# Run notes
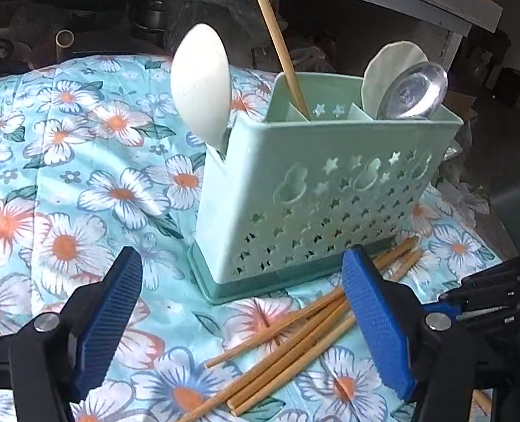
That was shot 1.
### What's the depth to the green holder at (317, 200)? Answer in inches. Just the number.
8.5

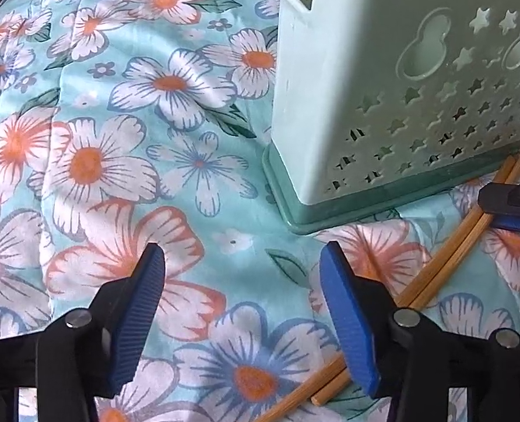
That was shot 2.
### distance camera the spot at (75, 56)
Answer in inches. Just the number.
8.1

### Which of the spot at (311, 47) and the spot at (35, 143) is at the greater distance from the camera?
spot at (35, 143)

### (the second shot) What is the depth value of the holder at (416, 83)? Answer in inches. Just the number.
4.3

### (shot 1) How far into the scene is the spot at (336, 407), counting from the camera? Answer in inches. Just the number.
7.8

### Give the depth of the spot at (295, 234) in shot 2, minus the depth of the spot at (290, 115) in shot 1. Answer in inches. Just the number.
-2.5

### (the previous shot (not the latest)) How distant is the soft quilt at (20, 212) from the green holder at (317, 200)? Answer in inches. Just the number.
8.4

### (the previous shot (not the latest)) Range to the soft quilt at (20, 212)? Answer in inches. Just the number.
8.8

